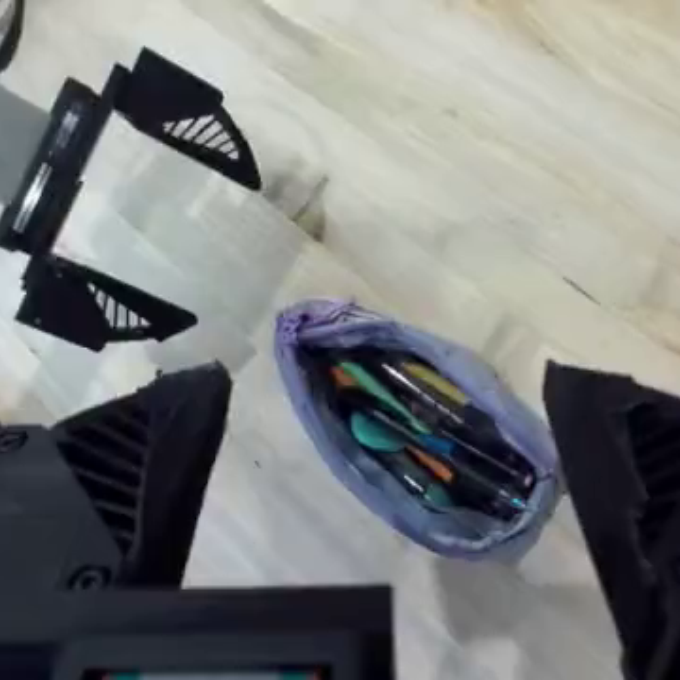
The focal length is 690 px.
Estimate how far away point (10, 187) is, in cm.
37.0
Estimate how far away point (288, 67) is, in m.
0.600
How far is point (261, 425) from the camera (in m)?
0.516
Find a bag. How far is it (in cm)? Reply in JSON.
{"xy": [325, 323], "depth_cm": 43.6}
